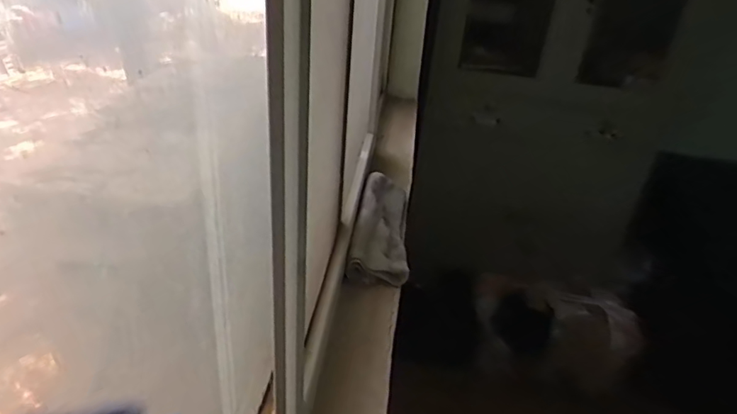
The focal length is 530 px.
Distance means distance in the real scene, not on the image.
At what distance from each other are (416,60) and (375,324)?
1.234 meters

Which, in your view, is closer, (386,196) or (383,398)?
(383,398)

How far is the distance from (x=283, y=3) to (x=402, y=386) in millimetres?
2138

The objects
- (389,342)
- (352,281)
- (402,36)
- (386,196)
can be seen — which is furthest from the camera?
(402,36)

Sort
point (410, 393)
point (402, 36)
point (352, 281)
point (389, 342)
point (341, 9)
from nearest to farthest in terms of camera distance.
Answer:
point (341, 9) → point (389, 342) → point (352, 281) → point (402, 36) → point (410, 393)

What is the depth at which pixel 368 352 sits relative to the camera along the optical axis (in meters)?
0.811

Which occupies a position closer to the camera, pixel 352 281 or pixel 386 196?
pixel 352 281

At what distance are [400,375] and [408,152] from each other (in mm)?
1164

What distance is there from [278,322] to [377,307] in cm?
43.4

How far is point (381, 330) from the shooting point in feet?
2.727

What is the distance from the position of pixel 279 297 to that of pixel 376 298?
46.1 cm

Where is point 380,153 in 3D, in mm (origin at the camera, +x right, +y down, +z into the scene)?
(35, -151, 1487)

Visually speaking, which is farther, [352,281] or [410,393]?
[410,393]

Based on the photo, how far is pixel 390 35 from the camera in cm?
183.3

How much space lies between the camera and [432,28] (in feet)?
6.928

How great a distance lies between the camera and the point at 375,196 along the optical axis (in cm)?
109.4

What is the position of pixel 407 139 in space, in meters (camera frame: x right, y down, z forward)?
(0.116, -0.199, 1.553)

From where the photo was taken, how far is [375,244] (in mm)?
978

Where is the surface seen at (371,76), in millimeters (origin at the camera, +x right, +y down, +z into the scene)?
(8, -319, 1288)

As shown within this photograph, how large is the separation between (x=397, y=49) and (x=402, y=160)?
580mm

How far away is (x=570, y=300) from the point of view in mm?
2302

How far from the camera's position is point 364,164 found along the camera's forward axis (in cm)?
123.0

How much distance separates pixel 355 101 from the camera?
1259 millimetres
